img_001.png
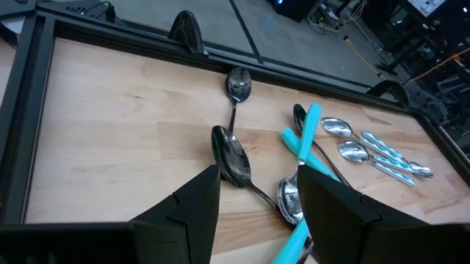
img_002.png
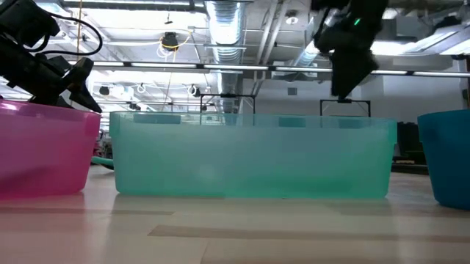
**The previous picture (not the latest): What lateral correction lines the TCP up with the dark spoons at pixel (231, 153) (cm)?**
1.6 to the left

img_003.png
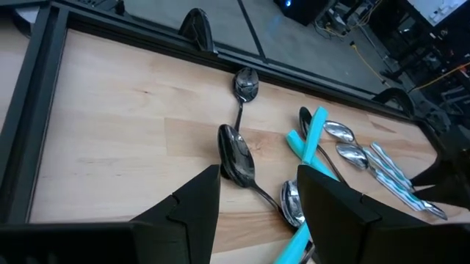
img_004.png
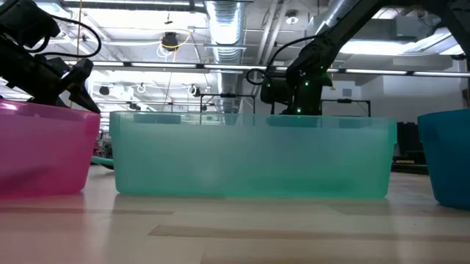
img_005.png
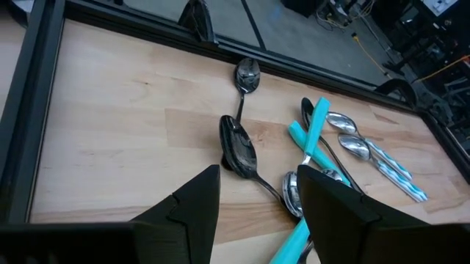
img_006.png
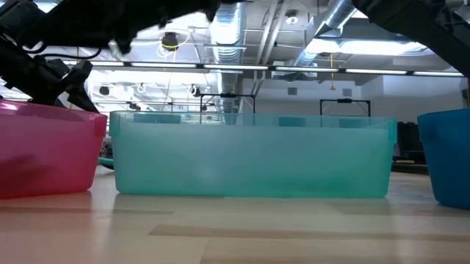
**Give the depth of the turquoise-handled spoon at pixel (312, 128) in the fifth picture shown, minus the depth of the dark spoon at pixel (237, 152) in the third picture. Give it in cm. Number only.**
8.3

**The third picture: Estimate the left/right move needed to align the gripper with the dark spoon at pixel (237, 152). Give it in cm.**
1.1 to the left

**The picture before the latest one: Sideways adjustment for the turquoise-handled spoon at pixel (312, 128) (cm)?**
8.8 to the right

